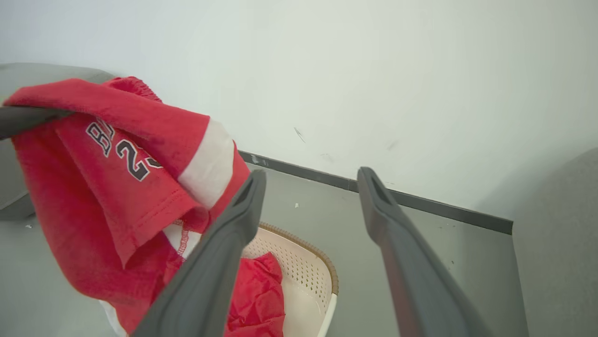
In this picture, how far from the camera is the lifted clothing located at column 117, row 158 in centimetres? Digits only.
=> 16
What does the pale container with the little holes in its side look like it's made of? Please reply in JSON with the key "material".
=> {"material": "plastic"}
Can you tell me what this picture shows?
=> A red piece of clothing with dark lettering is held up by a dark gripper over a pale basket with more red fabric in it, on a grey floor beside a white wall, with two grey gripper fingers in the foreground.
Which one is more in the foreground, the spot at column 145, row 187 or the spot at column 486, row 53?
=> spot at column 145, row 187
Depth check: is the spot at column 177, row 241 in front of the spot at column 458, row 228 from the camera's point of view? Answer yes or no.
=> Yes.
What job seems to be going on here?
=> Laundry seems to be getting moved into or out of a basket.
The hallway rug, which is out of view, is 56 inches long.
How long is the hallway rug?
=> The hallway rug is 56 inches long.
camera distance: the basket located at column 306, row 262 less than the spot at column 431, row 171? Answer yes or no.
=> Yes.
